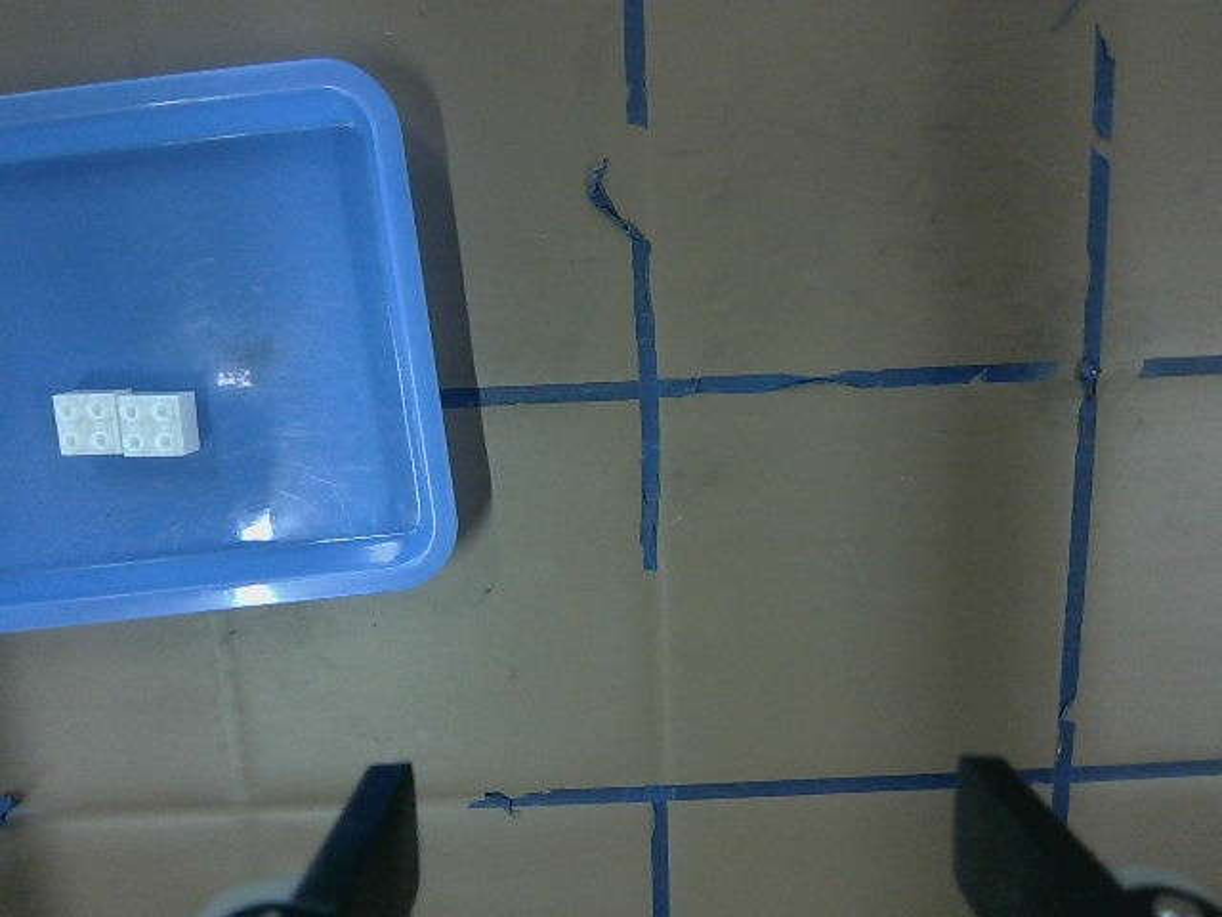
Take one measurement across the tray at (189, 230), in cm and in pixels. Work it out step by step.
Physical size ≈ 26.5 cm
Edge pixels: (175, 75), (232, 607)
Size in pixels = √((232 − 175)² + (607 − 75)²) = 535 px
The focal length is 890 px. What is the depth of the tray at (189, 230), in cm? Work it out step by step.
Distance from the camera = focal length × physical size / size in pixels = 890 × 26.5 / 535 = 44.1 cm
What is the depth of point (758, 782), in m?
0.523
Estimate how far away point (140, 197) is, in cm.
45.8
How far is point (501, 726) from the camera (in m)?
0.515
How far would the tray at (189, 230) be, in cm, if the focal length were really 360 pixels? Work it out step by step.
Distance from the camera = focal length × physical size / size in pixels = 360 × 26.5 / 535 = 17.8 cm
